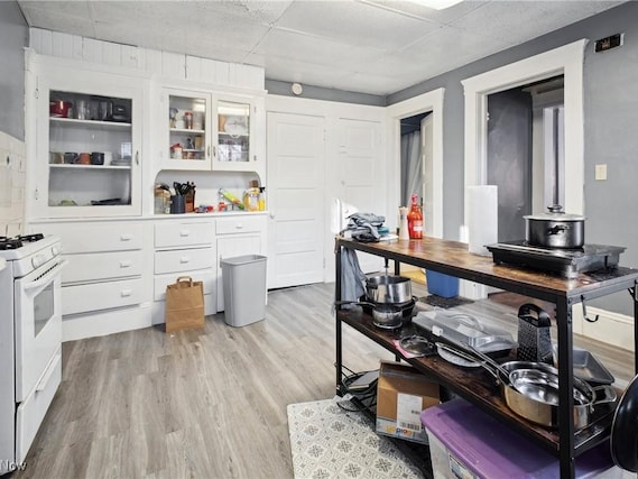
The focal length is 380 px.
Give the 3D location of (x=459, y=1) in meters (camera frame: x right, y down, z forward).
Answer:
(0.96, -1.63, 2.56)

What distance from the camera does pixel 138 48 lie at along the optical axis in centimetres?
329

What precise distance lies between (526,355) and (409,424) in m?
0.57

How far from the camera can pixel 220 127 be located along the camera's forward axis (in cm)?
368

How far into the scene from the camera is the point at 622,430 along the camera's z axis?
3.16 feet

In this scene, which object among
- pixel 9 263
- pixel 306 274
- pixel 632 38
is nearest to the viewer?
pixel 9 263

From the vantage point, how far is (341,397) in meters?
2.05

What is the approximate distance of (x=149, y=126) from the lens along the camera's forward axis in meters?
3.30

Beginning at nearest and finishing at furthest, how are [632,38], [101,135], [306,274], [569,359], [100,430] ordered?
[569,359] → [100,430] → [632,38] → [101,135] → [306,274]

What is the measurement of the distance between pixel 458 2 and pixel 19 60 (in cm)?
312

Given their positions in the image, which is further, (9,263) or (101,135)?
(101,135)

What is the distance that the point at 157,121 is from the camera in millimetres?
3352

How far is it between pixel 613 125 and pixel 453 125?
1586 millimetres

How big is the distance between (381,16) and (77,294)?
321cm

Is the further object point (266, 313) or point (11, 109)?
point (266, 313)

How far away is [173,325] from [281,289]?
1.56 meters

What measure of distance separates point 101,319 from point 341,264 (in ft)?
7.48

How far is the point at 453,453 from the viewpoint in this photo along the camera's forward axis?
122 centimetres

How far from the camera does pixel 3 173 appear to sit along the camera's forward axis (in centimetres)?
239

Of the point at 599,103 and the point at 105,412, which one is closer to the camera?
the point at 105,412

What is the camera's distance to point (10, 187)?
2.52m

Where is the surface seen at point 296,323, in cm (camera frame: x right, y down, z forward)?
(-20, 75, 337)

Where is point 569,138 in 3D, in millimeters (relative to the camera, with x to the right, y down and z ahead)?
(2029, -819, 3023)
